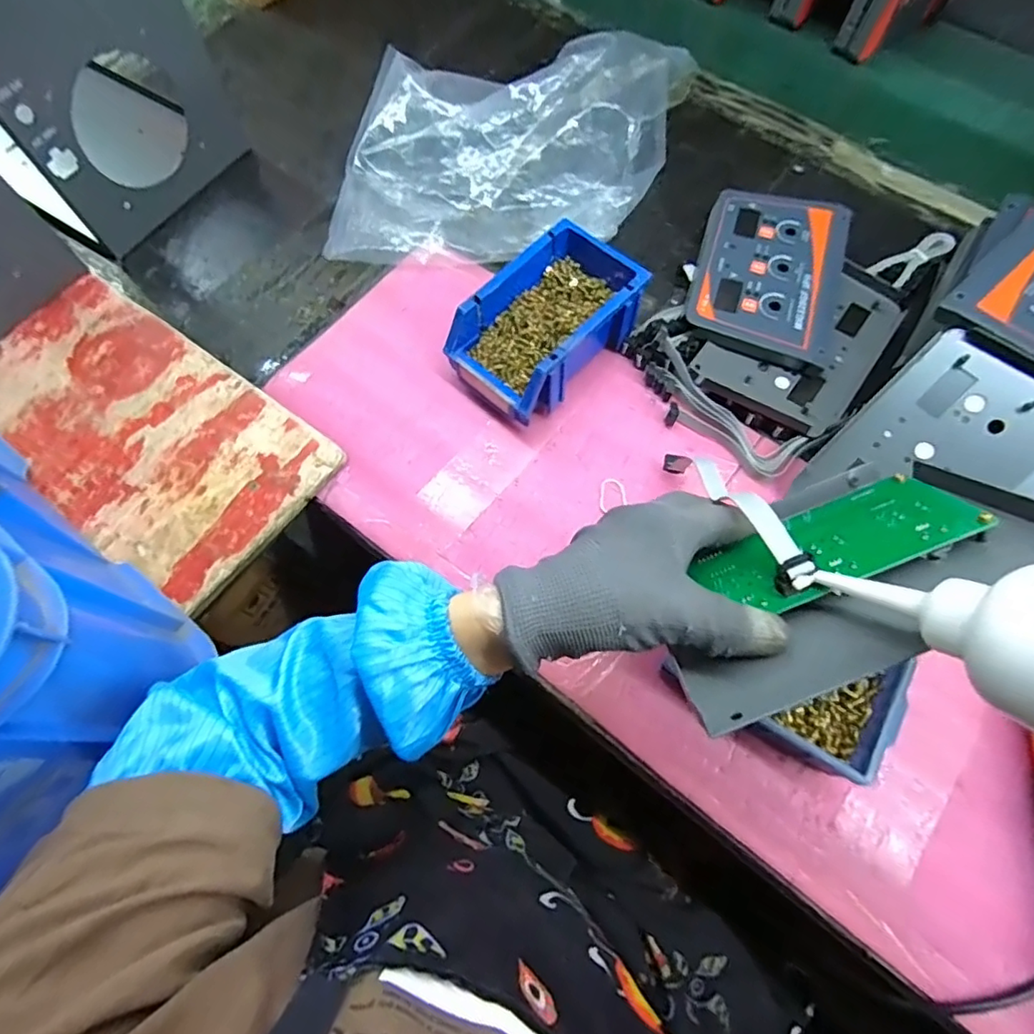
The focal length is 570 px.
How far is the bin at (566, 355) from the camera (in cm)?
51.1
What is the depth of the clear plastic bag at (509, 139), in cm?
60.5
